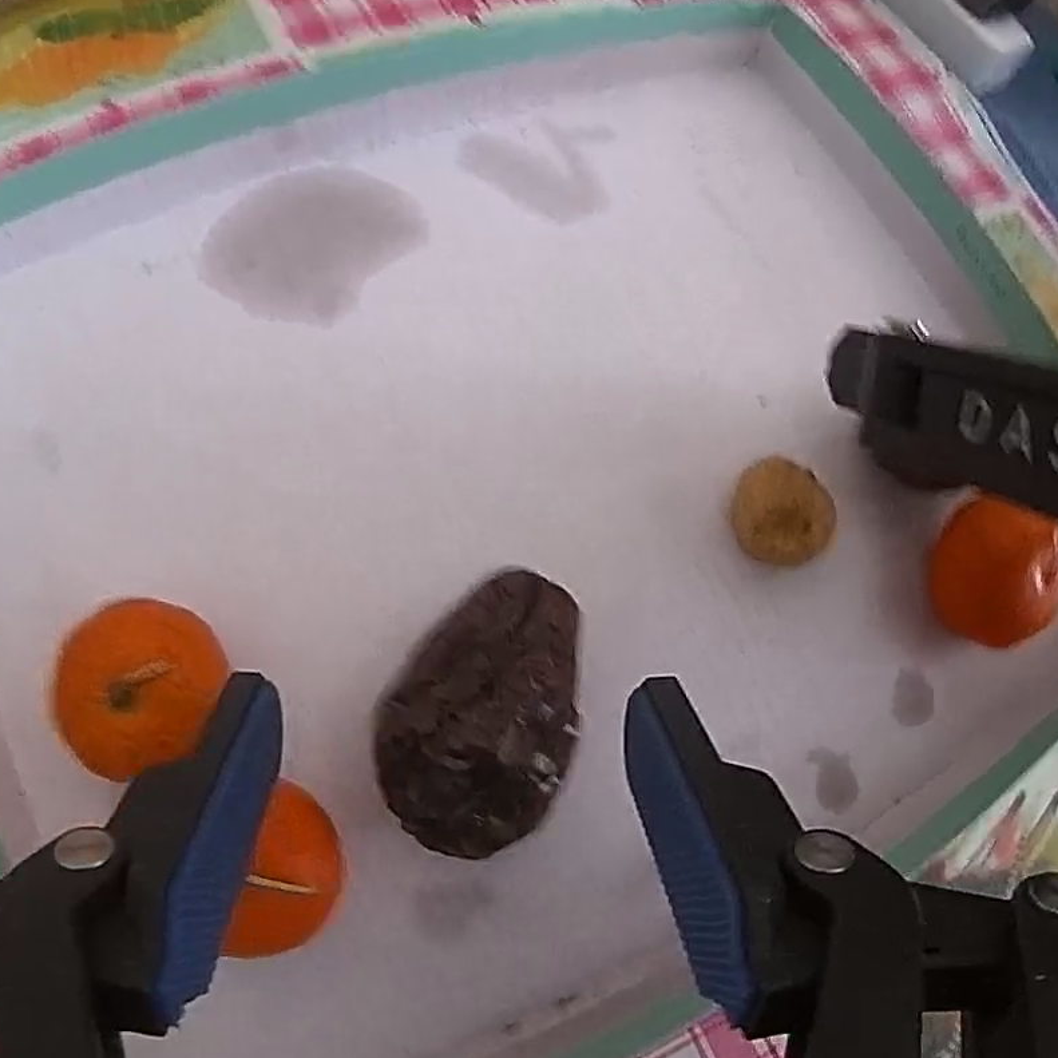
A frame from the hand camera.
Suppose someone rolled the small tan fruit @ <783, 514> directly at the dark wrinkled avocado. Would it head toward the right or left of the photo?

left

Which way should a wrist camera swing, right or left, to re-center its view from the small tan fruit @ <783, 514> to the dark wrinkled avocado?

left

